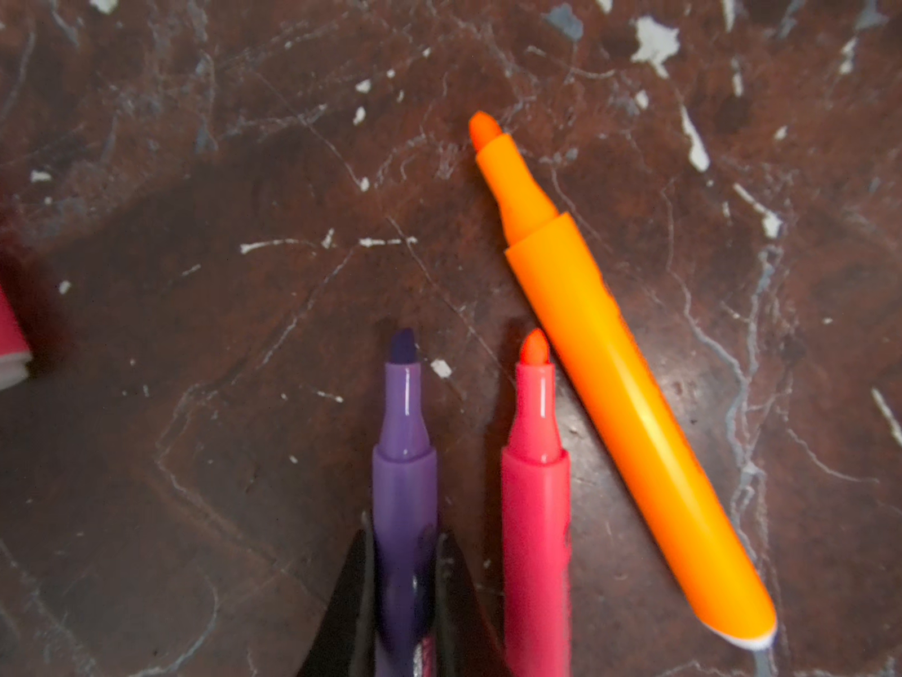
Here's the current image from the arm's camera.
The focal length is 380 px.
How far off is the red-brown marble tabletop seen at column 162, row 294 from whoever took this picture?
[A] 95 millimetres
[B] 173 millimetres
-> A
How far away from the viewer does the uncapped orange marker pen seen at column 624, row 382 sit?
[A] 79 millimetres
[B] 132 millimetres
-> A
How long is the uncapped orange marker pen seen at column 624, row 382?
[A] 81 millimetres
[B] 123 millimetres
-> B
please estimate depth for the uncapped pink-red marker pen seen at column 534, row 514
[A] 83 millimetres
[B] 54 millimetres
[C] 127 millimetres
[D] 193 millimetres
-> A
